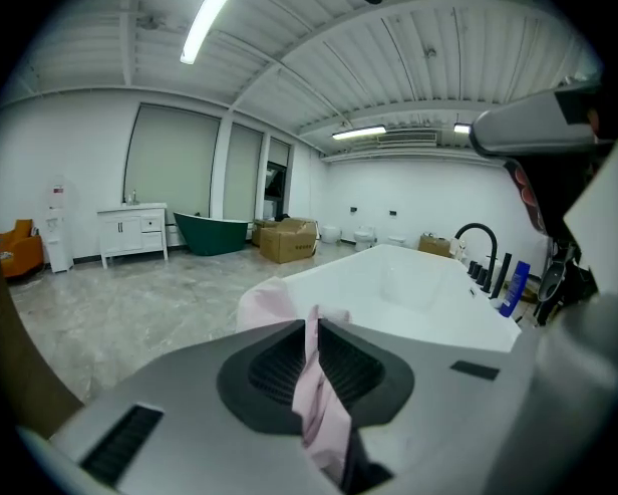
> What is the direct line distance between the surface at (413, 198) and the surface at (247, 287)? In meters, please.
3.91 meters
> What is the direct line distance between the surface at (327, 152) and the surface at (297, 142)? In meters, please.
1.03 meters
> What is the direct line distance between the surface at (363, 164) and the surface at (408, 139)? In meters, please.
1.51 meters
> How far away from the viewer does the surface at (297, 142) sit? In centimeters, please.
350 centimeters
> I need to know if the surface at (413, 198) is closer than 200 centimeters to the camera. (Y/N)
N
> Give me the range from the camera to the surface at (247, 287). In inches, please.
57 inches
